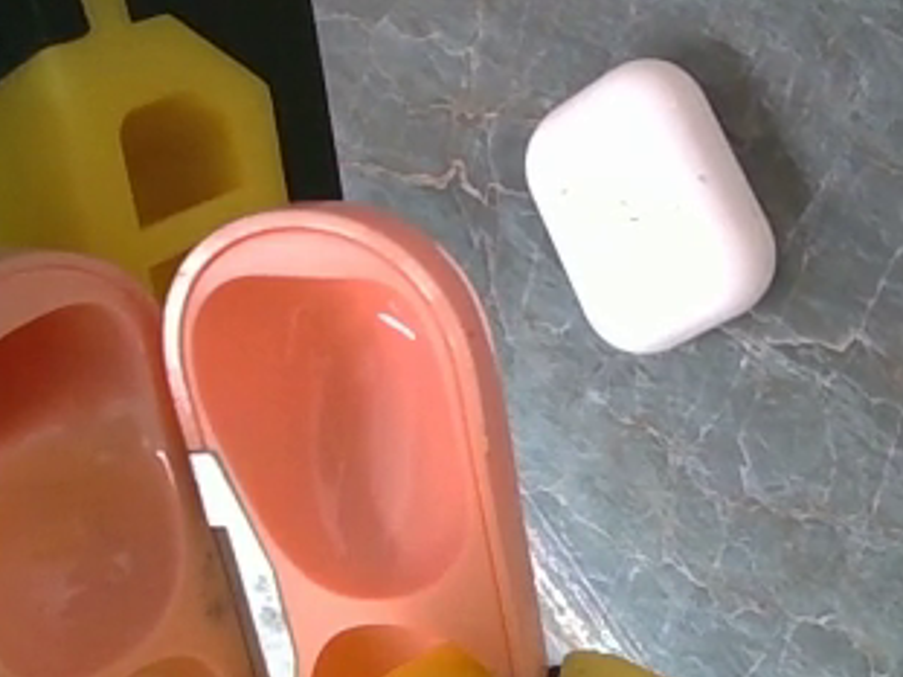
[request] Depth estimate for the closed white rounded case, please.
[reply] Around 0.24 m
[request] I'm curious how wide the closed white rounded case is.
[reply] Around 0.04 m
